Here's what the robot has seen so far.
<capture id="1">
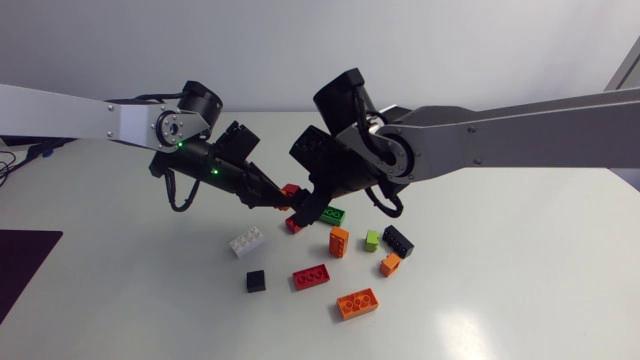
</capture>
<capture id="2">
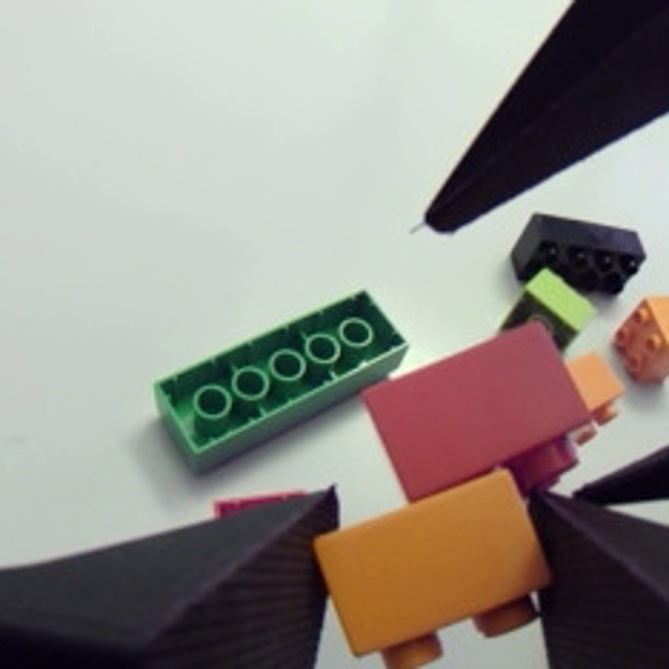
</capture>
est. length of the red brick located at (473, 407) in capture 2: 3 centimetres
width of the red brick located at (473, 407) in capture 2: 2 centimetres
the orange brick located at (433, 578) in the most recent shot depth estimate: 9 centimetres
